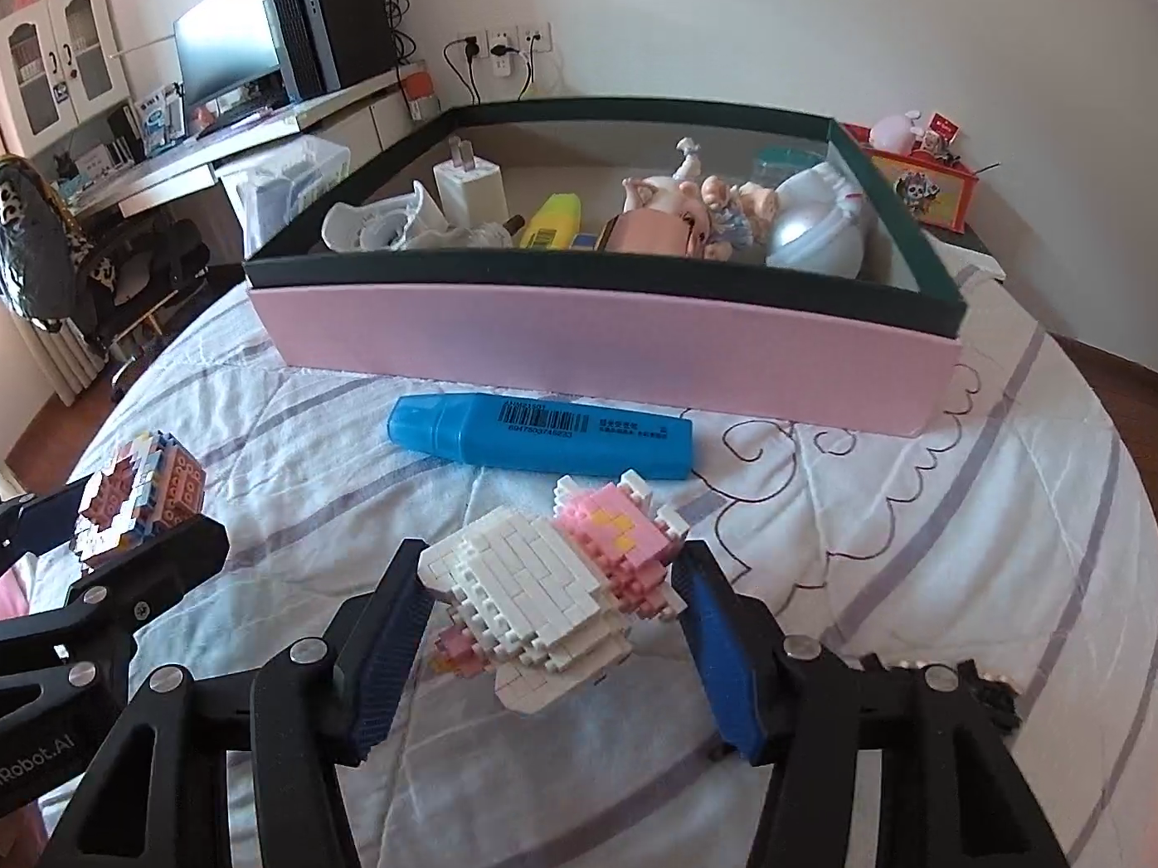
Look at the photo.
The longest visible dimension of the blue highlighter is 10.2 cm.
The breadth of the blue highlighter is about 2.5 cm.
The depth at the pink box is 17.0 cm.
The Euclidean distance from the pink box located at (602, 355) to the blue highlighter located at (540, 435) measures 3.5 cm.
